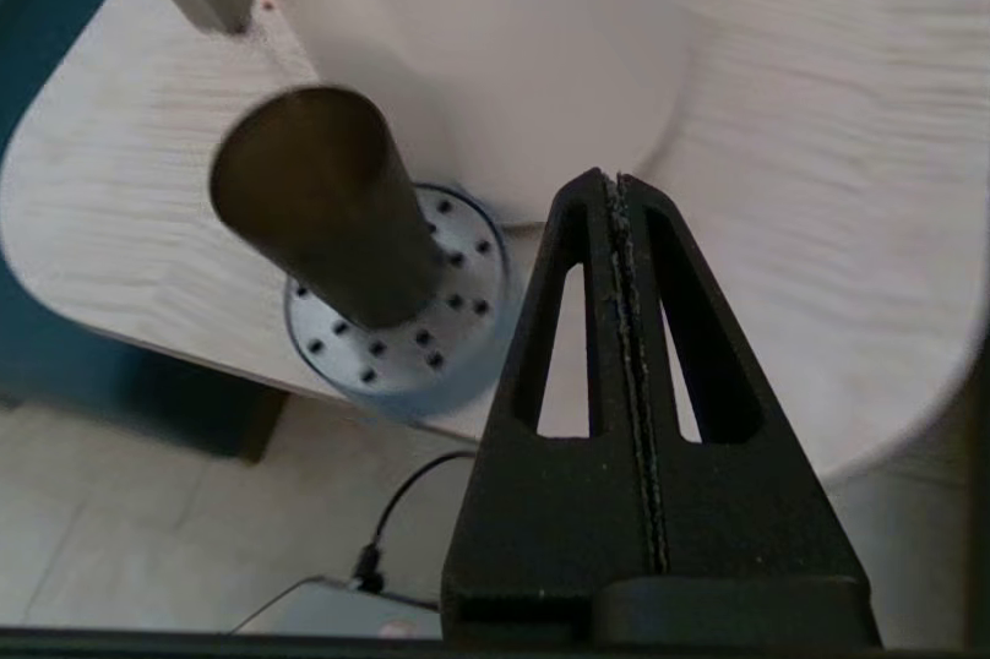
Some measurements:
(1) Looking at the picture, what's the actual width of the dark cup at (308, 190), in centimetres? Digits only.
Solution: 6.9
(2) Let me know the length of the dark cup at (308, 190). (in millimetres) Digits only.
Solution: 114
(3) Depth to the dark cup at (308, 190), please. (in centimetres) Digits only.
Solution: 34.0
